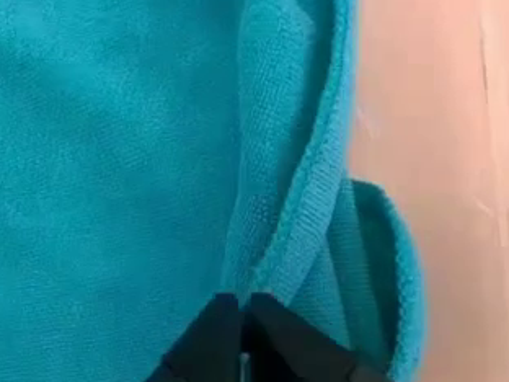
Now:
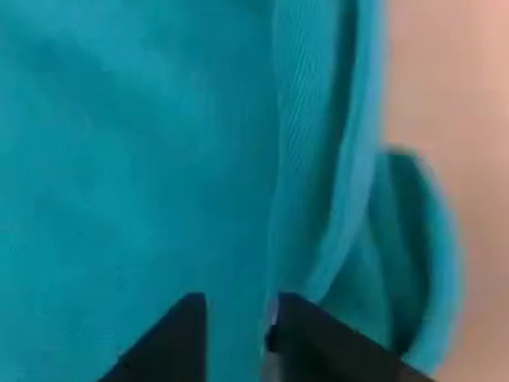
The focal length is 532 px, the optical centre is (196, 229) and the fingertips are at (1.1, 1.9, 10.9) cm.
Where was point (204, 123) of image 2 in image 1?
[161, 133]
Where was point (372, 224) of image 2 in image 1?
[333, 246]
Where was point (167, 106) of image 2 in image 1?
[119, 113]
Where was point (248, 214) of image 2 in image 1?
[200, 232]
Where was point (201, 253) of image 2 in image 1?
[148, 267]
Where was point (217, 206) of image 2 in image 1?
[169, 217]
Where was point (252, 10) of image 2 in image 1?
[218, 23]
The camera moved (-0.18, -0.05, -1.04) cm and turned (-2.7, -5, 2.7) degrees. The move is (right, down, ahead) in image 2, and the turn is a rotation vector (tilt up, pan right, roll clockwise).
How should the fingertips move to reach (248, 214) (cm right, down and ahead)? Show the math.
In image 1: (200, 232)
Lens distortion: small
Corrected for the turn = (200, 232) rotated by (2.7, 5, -2.7) degrees = (246, 206)
Parallax in y = 206 - 214 = -8 px, too small to triangulate
Depth by eye ≈ 15.1 cm
Right of the camera = (x - centre x) · depth / focal length = (248 - 196) · 15.1 / 532 = 1.5 cm
Down from the camera = (y - centre y) · depth / focal length = (214 - 229) · 15.1 / 532 = -0.4 cm
From the fingertips = (right, down, depth) - fingertips = (1.5, -0.4, 15.1) - (1.1, 1.9, 10.9) = (0.4, -2.3, 4.2) cm
Between the fingers? no
